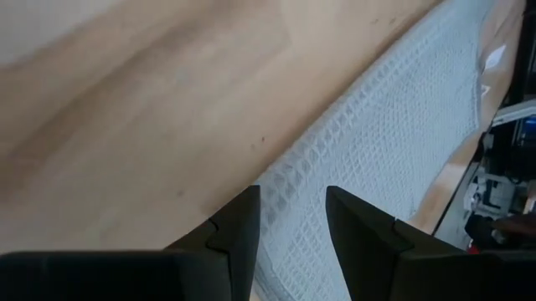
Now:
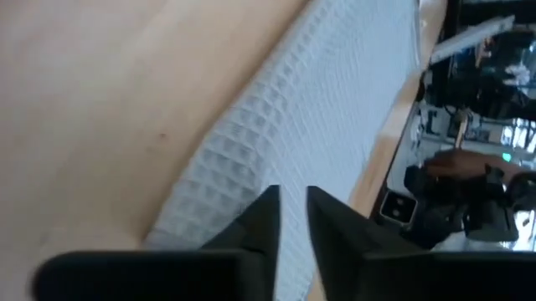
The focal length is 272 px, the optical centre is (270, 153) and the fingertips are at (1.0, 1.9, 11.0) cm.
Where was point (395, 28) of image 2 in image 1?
[456, 87]
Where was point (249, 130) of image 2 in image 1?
[312, 149]
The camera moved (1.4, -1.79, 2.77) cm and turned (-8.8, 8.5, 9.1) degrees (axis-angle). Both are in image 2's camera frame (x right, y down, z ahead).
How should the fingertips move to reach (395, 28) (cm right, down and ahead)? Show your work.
In image 1: (456, 87)
Lens distortion: small
Corrected for the turn = (456, 87) rotated by (8.8, -8.5, -9.1) degrees = (395, 23)
Parallax in y = 23 - 28 = -5 px, too small to triangulate
Estimated depth ≈ 27.8 cm
Right of the camera ≈ 13.0 cm
Down from the camera ≈ -13.0 cm
From the fingertips = (right, down, depth) - fingertips = (13.0, -13.0, 27.8) - (1.0, 1.9, 11.0) = (12.0, -14.9, 16.8) cm
Between the fingers? no
